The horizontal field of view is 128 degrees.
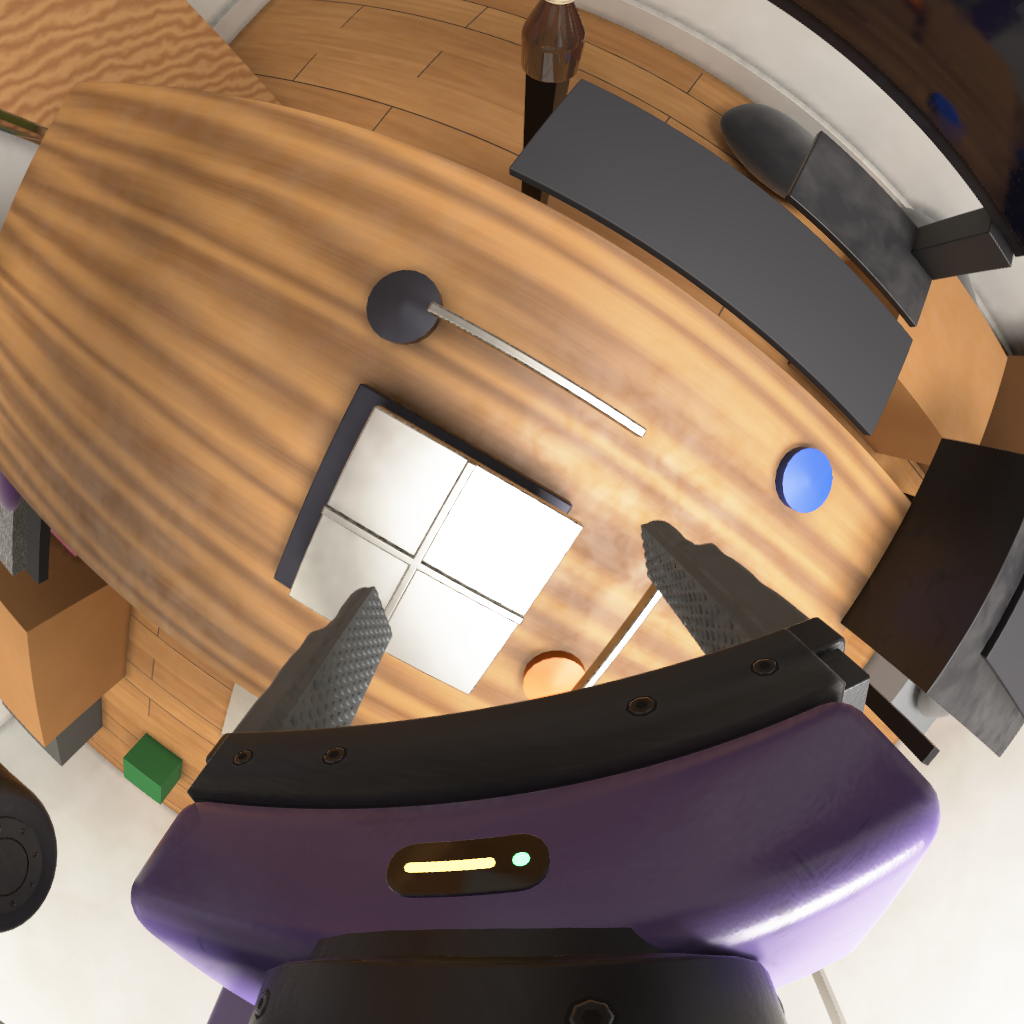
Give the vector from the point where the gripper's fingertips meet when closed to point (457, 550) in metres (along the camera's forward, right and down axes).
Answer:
(0.162, -0.041, 0.000)

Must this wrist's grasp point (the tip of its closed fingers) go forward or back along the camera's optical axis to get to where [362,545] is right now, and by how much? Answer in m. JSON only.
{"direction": "forward", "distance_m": 0.162}

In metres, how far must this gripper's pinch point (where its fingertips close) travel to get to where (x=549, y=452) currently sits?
0.246

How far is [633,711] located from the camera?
0.062 m

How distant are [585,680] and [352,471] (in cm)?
25.7

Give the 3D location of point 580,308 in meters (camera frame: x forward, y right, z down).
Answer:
(0.381, 0.061, -0.182)

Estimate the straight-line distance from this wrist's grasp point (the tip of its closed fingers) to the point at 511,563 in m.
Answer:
0.165

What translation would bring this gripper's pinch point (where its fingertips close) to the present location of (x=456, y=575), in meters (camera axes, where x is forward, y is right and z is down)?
(0.167, -0.043, 0.020)

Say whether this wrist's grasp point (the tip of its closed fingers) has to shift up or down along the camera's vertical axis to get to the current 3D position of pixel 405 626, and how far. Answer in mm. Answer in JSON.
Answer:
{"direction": "down", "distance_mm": 65}

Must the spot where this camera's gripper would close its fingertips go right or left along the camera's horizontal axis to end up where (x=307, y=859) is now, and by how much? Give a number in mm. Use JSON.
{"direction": "left", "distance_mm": 26}

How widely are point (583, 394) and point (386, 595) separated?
0.711 feet

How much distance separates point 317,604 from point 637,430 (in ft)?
0.956

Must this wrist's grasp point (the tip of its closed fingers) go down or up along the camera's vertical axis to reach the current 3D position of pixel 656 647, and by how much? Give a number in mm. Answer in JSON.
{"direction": "down", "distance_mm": 117}

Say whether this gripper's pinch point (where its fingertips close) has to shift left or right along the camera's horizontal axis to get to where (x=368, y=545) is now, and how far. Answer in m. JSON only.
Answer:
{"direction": "left", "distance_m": 0.112}

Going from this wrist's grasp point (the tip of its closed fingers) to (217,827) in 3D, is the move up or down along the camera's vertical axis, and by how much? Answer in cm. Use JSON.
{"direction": "down", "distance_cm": 1.9}

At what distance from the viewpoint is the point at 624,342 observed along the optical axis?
1.272 ft

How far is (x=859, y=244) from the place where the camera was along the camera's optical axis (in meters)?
0.339

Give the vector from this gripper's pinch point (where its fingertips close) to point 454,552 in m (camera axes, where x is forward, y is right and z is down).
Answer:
(0.163, -0.043, 0.002)

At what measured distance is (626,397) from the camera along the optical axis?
1.312 feet

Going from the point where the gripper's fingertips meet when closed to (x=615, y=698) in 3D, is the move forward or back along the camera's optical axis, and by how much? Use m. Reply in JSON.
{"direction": "back", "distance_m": 0.117}
